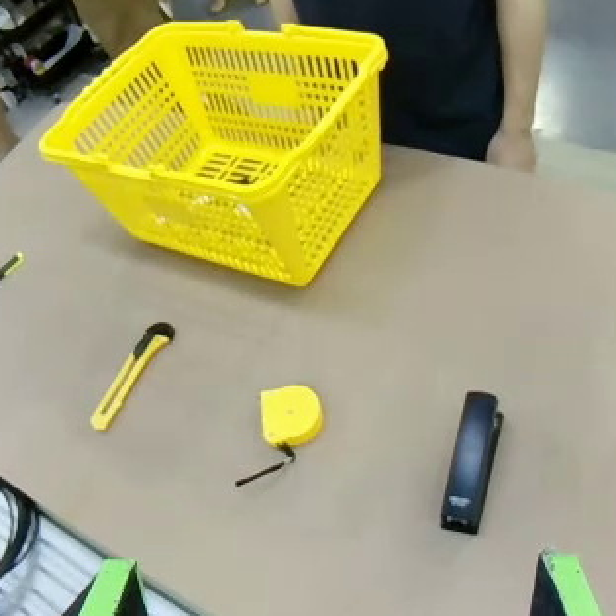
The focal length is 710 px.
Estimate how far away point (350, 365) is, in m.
0.719
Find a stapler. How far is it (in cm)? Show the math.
Pixel: (471, 462)
Endpoints: (457, 530), (487, 394)
Apparent span = √((487 - 457)² + (530 - 394)²) = 139 px
True span ≈ 11.8 cm
Depth = focal length × true span / apparent span = 710 × 11.8 / 139 = 60.3 cm
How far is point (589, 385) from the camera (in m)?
0.641
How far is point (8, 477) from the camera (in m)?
0.747
